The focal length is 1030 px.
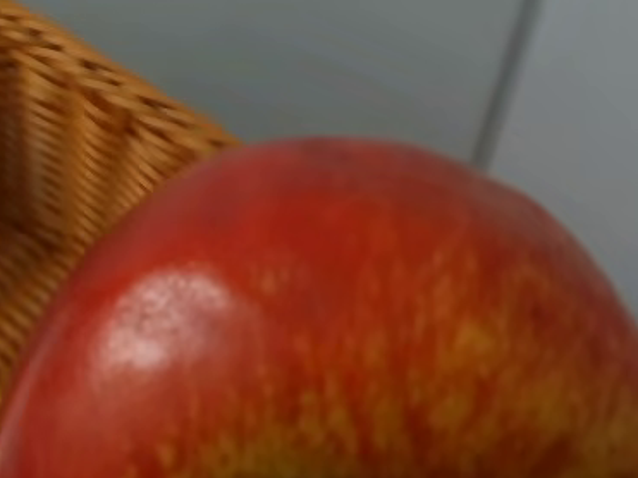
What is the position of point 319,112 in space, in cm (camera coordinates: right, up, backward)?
(0.0, 6.0, -48.7)

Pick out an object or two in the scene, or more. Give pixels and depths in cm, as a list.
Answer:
- red apple [339,363]: 8.9 cm

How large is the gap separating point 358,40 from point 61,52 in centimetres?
12.9

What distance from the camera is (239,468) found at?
9.0cm

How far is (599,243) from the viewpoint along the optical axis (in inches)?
16.64

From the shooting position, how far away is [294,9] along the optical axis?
0.451 meters

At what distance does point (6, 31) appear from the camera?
0.393m

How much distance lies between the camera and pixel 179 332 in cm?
9.1

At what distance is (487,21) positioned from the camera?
39.8 cm

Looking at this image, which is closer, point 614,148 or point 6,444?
point 6,444

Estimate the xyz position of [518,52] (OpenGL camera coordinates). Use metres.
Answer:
(0.076, 0.071, -0.397)

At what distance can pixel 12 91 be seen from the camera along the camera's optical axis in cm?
40.8

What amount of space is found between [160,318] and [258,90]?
416mm

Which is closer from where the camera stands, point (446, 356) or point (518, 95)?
point (446, 356)

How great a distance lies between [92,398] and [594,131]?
32.7cm

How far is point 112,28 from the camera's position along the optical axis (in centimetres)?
53.3

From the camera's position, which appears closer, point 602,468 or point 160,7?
point 602,468

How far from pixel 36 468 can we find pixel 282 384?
0.025m
